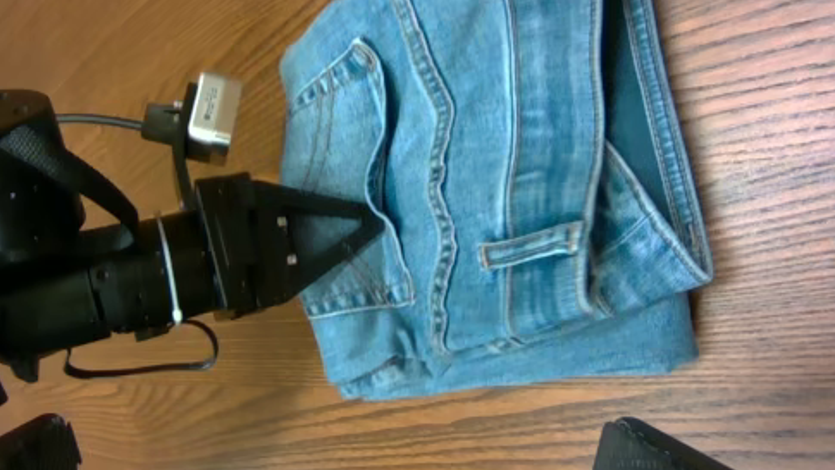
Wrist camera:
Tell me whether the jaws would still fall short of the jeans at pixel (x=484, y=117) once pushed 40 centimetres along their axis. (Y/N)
N
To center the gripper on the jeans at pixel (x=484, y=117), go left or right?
The answer is right.
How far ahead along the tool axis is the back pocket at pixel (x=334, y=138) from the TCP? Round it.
Something like 25 centimetres.
